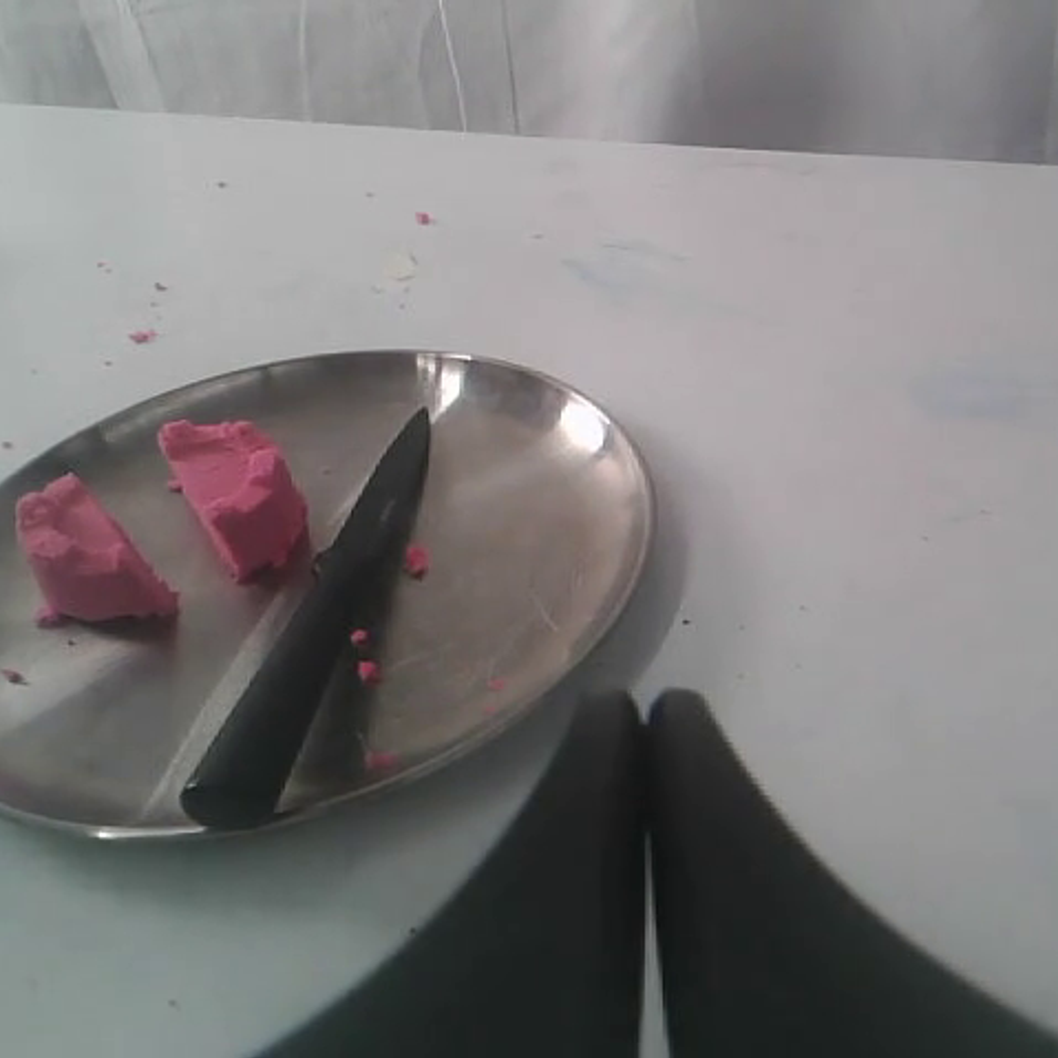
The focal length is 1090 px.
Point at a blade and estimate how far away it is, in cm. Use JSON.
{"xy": [385, 513], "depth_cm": 41.6}
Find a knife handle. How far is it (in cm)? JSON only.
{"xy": [237, 783], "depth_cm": 29.5}
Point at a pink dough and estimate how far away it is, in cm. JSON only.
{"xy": [93, 575], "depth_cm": 37.3}
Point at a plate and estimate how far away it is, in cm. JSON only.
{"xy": [535, 506], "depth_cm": 42.8}
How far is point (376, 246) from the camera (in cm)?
67.9
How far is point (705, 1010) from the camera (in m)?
0.064
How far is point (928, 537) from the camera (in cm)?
40.9
